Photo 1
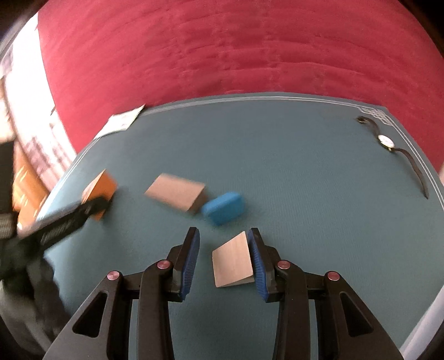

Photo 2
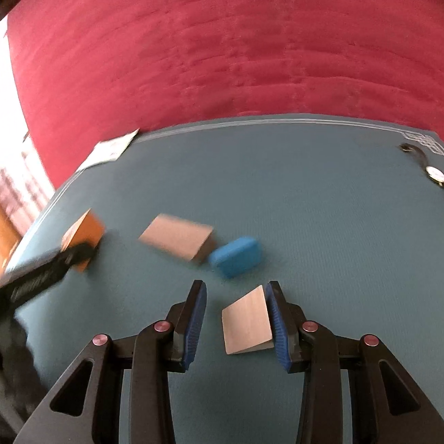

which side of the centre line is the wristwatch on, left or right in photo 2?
right
